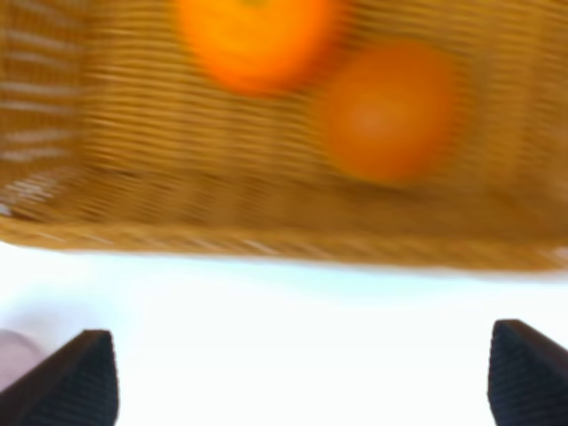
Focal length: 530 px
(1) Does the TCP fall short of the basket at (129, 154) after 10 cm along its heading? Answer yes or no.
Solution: yes
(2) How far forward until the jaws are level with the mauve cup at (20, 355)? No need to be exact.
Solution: 0.15 m
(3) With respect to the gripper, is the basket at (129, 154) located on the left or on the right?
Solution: left
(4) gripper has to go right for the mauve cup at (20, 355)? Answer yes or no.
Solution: no
